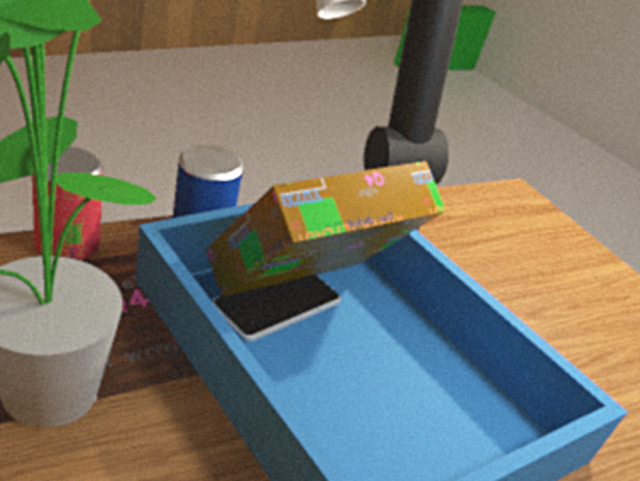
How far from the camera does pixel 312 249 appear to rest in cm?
69.6

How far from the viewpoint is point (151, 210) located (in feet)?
6.953

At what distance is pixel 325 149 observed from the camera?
2.679 meters

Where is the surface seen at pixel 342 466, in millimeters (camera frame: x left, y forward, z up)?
(-20, 628, -202)

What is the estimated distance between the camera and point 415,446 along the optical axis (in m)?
0.667

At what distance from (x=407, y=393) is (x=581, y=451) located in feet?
0.538

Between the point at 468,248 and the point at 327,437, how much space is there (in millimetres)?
414

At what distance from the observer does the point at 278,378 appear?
696 millimetres

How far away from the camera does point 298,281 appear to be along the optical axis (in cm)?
81.6

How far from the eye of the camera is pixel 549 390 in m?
0.712

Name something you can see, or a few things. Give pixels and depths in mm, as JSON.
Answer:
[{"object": "phone", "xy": [275, 305], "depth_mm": 773}, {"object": "box", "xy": [322, 226], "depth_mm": 659}]

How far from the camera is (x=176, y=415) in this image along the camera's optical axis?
2.076 feet

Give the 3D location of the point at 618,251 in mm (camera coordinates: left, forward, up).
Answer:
(-1003, 2526, -42)
